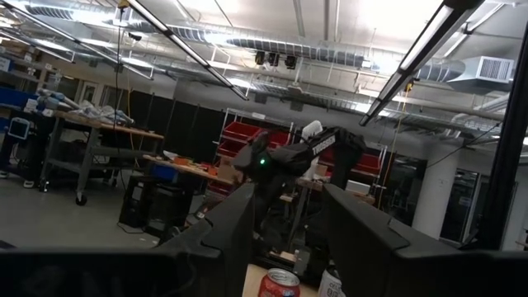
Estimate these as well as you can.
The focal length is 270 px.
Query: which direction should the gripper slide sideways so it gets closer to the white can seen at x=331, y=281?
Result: right
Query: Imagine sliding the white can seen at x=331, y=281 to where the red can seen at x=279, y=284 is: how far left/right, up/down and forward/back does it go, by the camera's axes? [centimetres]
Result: left: 7.9, down: 0.8, forward: 0.8
